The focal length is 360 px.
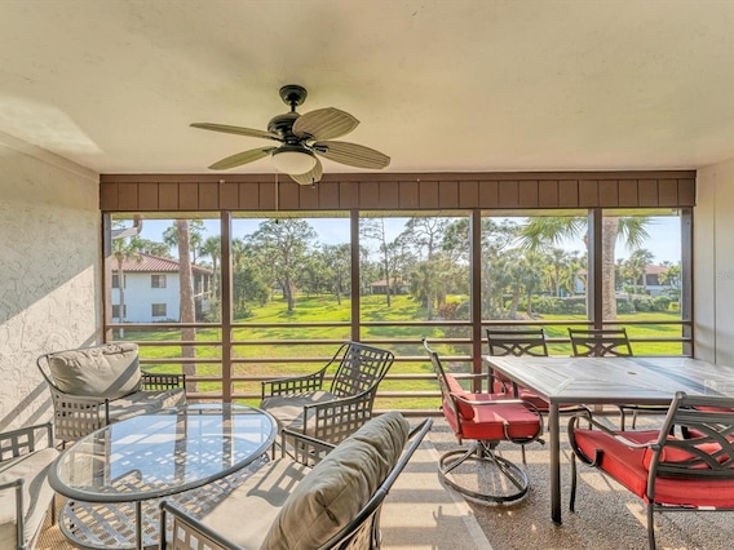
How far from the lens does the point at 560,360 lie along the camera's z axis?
3.12m

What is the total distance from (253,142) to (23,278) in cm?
216

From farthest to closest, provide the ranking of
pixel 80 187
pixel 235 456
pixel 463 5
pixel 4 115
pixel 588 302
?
pixel 588 302, pixel 80 187, pixel 4 115, pixel 235 456, pixel 463 5

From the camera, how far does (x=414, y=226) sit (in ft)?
13.5

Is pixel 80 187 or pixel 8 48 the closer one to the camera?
pixel 8 48

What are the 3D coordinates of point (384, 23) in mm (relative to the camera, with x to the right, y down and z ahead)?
(72, -1089, 1563)

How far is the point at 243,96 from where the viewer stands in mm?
2149

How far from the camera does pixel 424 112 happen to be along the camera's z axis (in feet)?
8.08

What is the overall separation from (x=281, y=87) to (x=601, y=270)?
3.83 metres

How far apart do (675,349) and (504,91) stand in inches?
150

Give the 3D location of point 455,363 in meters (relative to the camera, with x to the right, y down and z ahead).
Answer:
(0.99, 1.00, 4.11)

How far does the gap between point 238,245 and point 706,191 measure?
5009 mm

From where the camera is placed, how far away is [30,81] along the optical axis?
192 cm

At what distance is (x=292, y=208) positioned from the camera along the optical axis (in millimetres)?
3851

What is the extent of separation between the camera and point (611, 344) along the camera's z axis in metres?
3.60

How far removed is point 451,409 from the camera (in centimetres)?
256

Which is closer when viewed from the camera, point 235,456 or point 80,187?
point 235,456

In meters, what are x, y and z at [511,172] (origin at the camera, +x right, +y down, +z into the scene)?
(1.54, -1.11, 3.95)

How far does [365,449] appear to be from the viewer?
3.96 feet

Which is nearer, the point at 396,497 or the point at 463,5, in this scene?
the point at 463,5

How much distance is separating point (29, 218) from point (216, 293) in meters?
1.70

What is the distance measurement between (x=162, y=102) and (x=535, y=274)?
392 centimetres

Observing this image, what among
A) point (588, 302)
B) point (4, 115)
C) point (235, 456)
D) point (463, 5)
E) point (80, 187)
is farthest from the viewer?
point (588, 302)
